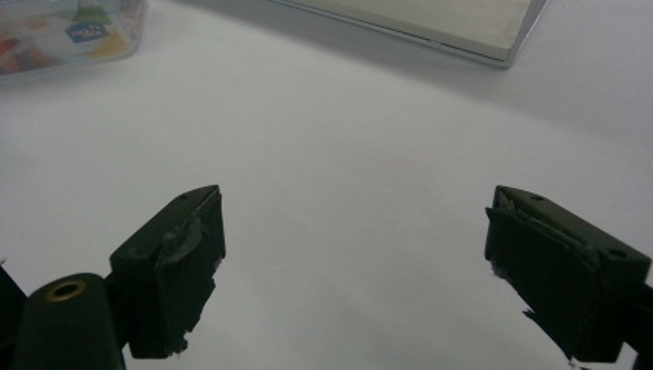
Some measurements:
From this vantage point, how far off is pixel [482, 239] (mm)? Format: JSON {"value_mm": 175}
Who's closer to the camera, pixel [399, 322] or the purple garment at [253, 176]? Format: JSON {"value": null}
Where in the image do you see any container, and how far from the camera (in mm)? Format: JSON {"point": [68, 31], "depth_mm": 285}
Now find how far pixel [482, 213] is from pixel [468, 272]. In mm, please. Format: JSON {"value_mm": 36}
